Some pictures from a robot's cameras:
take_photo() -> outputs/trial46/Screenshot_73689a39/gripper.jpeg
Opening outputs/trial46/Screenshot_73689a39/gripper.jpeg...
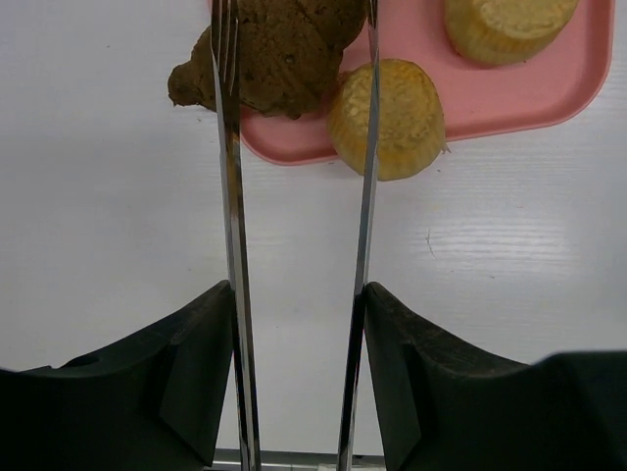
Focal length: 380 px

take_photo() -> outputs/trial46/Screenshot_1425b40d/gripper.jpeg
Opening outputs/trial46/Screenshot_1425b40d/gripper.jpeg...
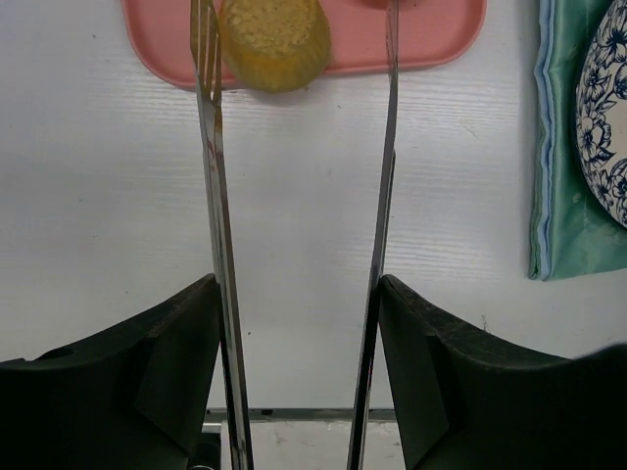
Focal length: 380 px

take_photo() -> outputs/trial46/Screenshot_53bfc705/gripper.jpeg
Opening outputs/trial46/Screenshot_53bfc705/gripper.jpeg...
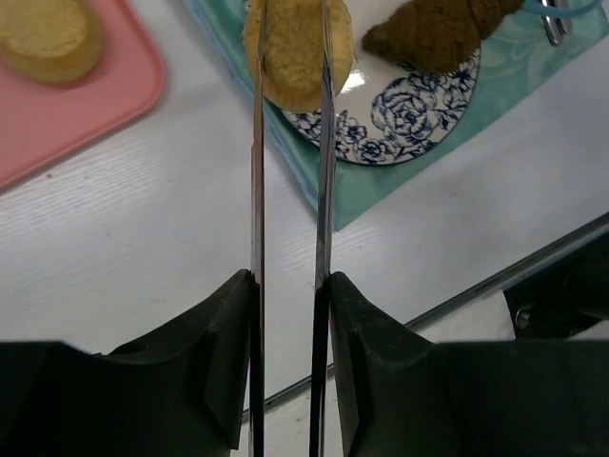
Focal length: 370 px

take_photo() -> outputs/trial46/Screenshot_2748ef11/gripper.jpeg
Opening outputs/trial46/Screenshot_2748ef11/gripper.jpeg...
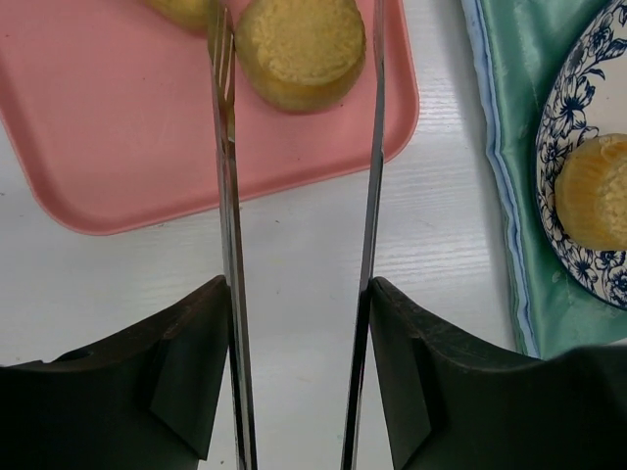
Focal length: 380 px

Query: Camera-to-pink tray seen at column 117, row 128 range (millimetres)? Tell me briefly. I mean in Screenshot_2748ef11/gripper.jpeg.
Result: Maybe 213 mm.
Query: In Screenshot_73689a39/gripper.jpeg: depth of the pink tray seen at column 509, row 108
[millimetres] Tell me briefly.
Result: 233 mm or so.
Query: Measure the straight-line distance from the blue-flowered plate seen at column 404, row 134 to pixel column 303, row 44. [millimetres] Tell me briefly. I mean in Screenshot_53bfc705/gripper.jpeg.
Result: ~198 mm
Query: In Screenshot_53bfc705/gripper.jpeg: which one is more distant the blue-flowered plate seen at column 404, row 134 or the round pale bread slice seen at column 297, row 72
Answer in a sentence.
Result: The blue-flowered plate is further.
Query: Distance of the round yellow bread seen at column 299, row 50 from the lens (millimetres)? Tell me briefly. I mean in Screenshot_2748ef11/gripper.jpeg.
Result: 180 mm.
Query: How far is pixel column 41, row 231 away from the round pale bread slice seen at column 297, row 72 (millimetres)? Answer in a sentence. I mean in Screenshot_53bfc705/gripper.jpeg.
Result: That's roughly 230 mm.
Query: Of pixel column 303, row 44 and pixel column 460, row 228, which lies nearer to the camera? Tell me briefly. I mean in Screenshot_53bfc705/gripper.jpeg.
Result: Pixel column 303, row 44, by the look of it.
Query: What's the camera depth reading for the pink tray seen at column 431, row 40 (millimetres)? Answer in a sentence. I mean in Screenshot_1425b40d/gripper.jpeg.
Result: It's roughly 249 mm from the lens.
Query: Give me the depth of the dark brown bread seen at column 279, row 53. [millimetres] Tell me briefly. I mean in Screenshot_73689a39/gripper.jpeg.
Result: About 181 mm.
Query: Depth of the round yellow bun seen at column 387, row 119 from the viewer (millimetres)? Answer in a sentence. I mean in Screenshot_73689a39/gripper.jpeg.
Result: It's about 193 mm away.
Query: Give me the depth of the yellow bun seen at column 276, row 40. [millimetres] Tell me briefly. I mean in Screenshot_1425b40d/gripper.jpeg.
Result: 195 mm or so.
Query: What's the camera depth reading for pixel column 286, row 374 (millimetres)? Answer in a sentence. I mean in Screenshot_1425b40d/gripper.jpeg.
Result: It's roughly 299 mm from the lens.
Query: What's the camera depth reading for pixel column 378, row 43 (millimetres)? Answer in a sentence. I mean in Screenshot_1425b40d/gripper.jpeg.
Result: The depth is 246 mm.
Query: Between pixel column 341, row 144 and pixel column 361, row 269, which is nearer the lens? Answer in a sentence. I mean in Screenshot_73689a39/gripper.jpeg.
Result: That's pixel column 341, row 144.
